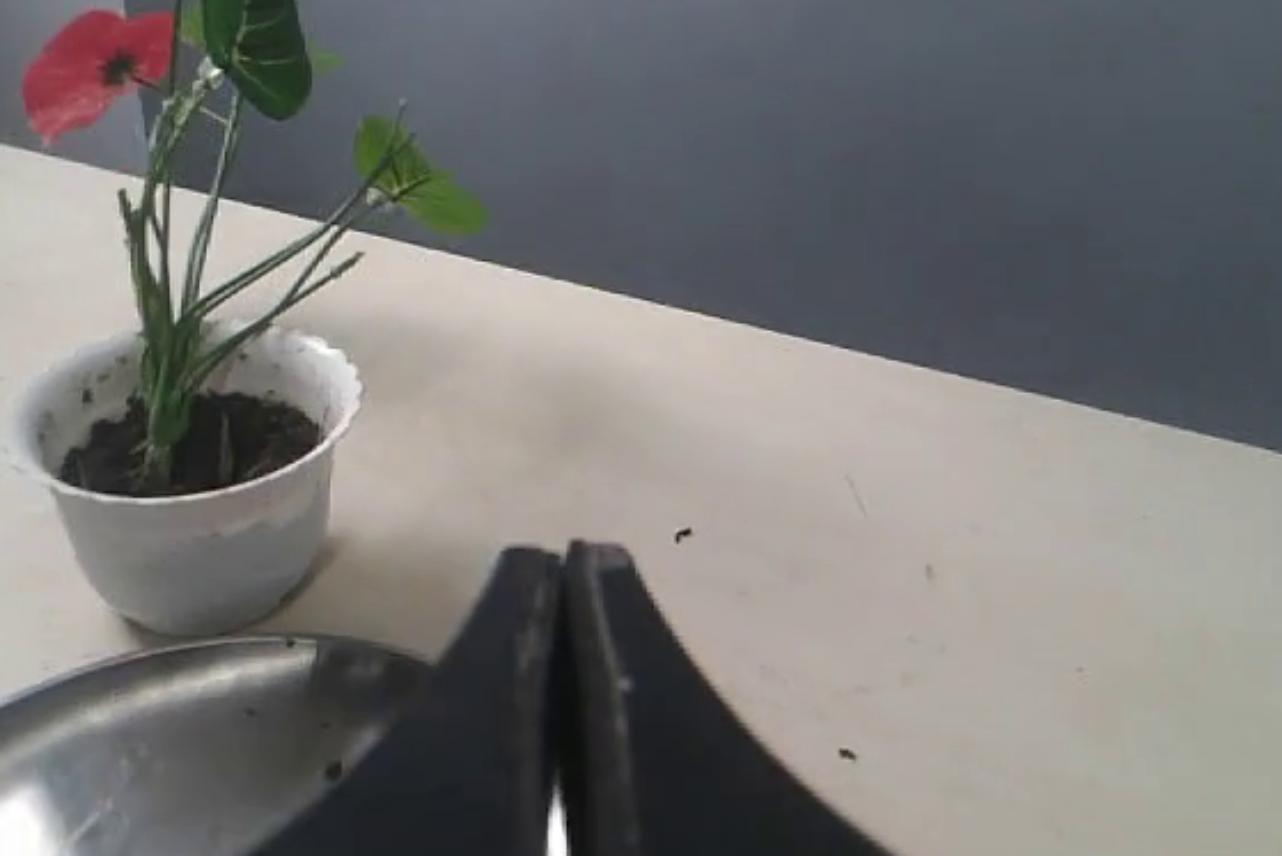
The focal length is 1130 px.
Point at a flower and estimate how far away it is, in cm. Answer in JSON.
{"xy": [99, 63], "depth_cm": 57.2}
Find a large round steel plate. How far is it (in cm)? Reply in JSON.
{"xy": [141, 763], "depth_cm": 37.2}
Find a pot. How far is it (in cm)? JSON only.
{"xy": [196, 512], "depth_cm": 37.6}
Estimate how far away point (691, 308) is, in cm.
97.9
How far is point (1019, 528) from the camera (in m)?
0.52
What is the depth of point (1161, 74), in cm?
75.6
